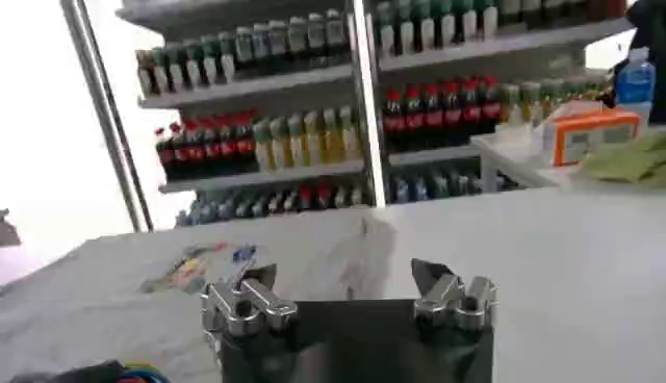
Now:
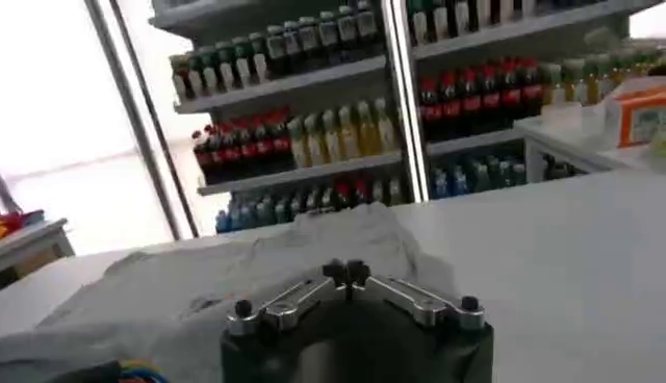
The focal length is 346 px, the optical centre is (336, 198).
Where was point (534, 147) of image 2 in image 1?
[488, 163]
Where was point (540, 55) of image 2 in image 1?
[502, 76]
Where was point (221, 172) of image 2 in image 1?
[183, 170]
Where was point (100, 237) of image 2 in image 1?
[57, 232]
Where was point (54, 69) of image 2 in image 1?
[16, 54]
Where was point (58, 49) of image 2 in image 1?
[22, 34]
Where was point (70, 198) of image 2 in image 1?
[26, 189]
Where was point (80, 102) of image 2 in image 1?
[43, 90]
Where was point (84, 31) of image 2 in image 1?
[52, 18]
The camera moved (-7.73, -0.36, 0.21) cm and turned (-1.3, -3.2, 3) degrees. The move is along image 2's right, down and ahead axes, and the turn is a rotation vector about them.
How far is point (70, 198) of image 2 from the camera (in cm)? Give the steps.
In image 1: (26, 189)
Lens distortion: small
With the camera's turn undone = (26, 189) rotated by (1.3, 3.2, -3) degrees = (59, 197)
Disparity in x = 59 − 70 = -11 px
Pixels from centre = 59 − 336 = -277 px
Depth = (focal length × move right − pixels from centre × move ahead) ÷ disparity = (346 × (-7.73) − (-277) × 0.21) ÷ (-11) = (-2674.58 − (-58.17)) ÷ (-11) = -2616.41 ÷ (-11) = 237.9 cm
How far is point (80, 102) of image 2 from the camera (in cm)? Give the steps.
In image 1: (43, 90)
Lens distortion: small
With the camera's turn undone = (43, 90) rotated by (1.3, 3.2, -3) degrees = (68, 101)
Disparity in x = 68 − 80 = -12 px
Pixels from centre = 68 − 336 = -268 px
Depth = (focal length × move right − pixels from centre × move ahead) ÷ disparity = (346 × (-7.73) − (-268) × 0.21) ÷ (-12) = (-2674.58 − (-56.28)) ÷ (-12) = -2618.3 ÷ (-12) = 218.2 cm
